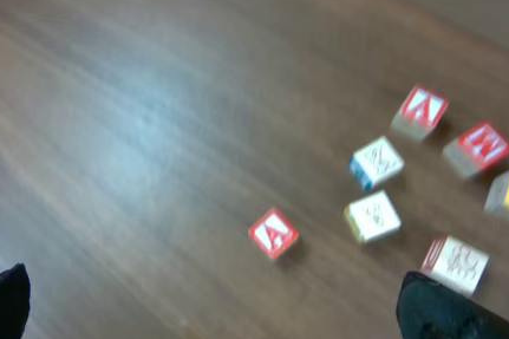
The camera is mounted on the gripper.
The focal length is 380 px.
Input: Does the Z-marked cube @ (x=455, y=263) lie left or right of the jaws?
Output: Right.
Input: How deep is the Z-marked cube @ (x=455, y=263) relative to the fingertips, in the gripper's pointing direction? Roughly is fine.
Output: About 0.16 m.
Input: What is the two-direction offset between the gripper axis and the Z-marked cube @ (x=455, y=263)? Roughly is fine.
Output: Right: 0.18 m / down: 0.13 m.
